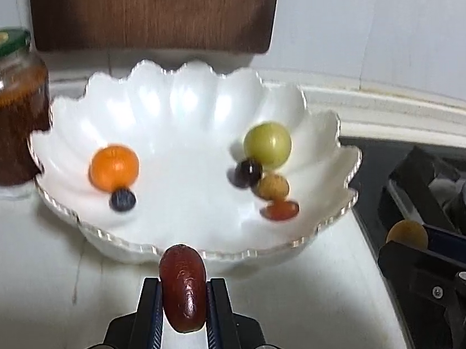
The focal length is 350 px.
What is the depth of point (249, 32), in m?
0.343
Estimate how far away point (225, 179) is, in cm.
33.4
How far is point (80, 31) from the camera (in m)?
0.338
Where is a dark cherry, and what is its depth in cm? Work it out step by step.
Location: (182, 270)
Endpoints: (179, 244), (188, 332)
Size in pixels = √((188 − 179)² + (332 − 244)²) = 88 px
True size ≈ 3.2 cm
Depth = focal length × true size / size in pixels = 350 × 3.2 / 88 = 12.7 cm
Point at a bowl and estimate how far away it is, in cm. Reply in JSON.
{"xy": [185, 120], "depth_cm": 39.4}
